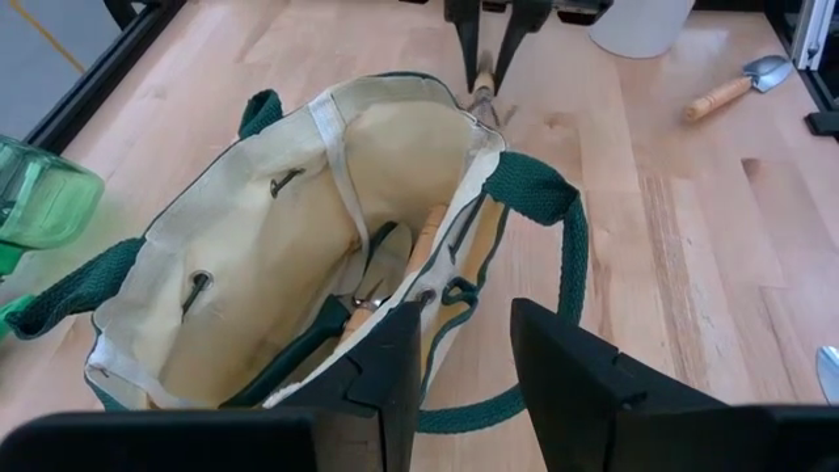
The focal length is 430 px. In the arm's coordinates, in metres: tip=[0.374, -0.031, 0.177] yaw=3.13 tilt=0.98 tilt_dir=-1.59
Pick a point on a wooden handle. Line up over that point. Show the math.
Wooden handle: at (729, 91)
Where the gripper would land: (438, 449)
Gap right in the picture ≈ 0.286 m
Gap up in the picture ≈ 0.305 m
Picture right, in the arm's axes = (cos(yaw), sin(yaw)) = (cos(3.13), sin(3.13)) = (-1.000, 0.012)
Picture up, in the arm's axes = (-sin(yaw), cos(yaw)) = (-0.012, -1.000)
Move = gap right × picture right + gap up × picture up = 0.286 × (-1.000, 0.012) + 0.305 × (-0.012, -1.000) = (-0.290, -0.302) m
New position = tip + move = (0.374, -0.031) + (-0.290, -0.302) = (0.084, -0.333) m
Distance to move = √((-0.290)² + (-0.302)²) = 0.419 m
Lined up before moving (within 0.02 m)? 0.419 ≥ 0.02, so no
